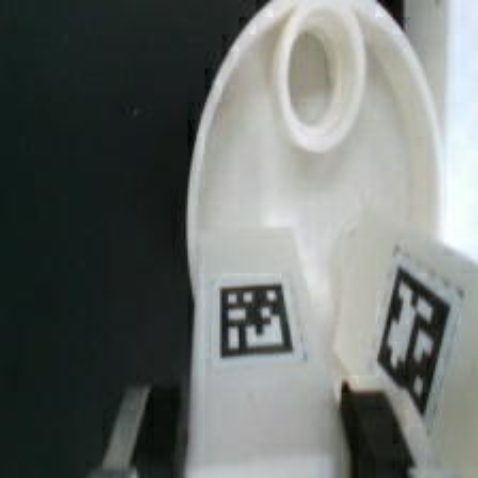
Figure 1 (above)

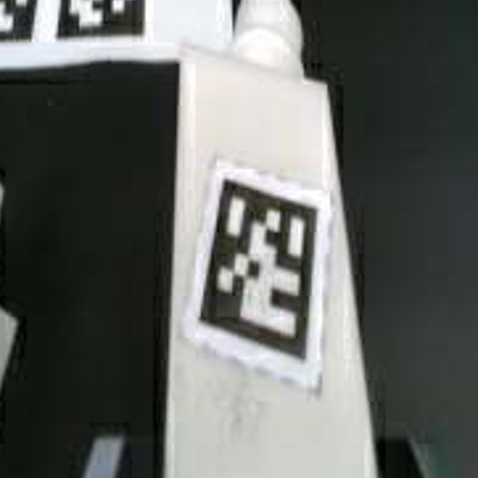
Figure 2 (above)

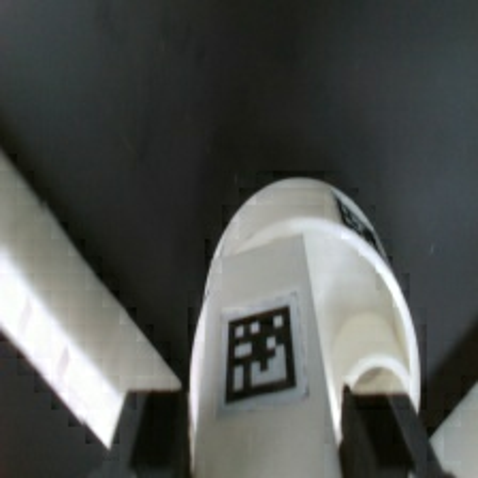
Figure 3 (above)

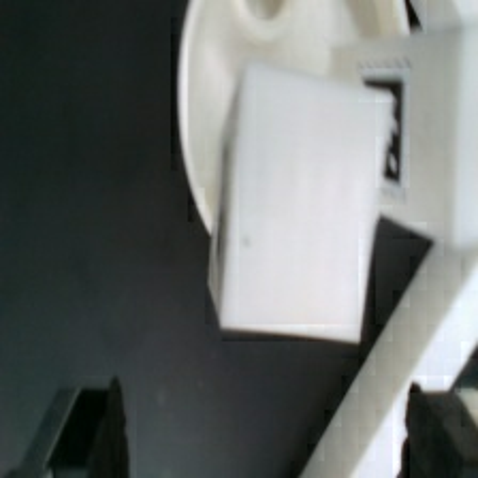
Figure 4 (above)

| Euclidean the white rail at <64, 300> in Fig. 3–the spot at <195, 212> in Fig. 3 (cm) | 7 |
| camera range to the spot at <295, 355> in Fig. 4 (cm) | 20 |
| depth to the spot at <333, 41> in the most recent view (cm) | 17 |
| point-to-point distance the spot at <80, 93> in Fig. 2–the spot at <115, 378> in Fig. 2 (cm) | 9 |
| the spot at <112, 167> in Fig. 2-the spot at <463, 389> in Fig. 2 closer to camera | spot at <463, 389> in Fig. 2 |
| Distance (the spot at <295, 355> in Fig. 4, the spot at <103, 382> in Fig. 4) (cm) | 11 |
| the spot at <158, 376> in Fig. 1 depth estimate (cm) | 16 |
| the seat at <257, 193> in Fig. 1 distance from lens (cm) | 15 |
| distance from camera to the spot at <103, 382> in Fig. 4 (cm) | 19 |
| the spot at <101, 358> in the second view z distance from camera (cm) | 17 |
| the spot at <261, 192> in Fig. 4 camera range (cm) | 8 |
